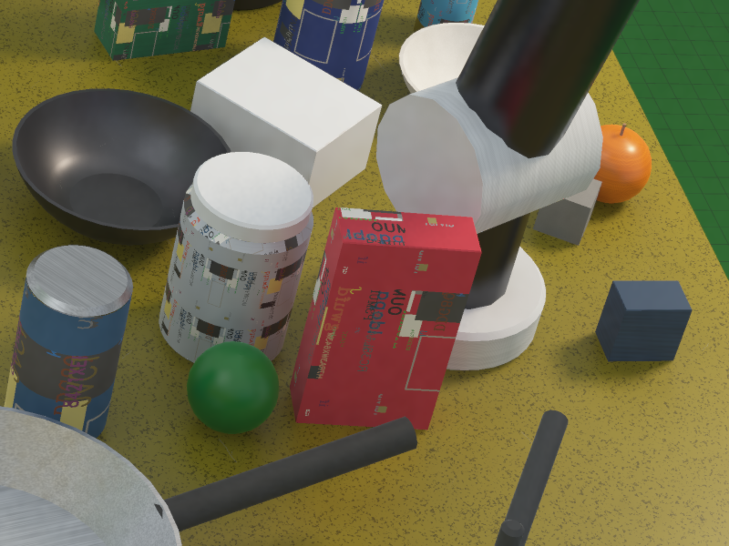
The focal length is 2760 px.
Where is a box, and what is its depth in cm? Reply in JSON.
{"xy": [384, 317], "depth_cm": 176.9}
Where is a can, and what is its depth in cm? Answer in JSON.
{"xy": [70, 337], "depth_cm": 169.0}
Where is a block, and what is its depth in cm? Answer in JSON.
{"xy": [643, 320], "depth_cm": 191.6}
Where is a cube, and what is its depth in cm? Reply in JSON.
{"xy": [569, 215], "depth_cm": 201.7}
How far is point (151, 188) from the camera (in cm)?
197.2
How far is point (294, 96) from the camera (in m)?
1.996
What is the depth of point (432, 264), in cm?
174.5
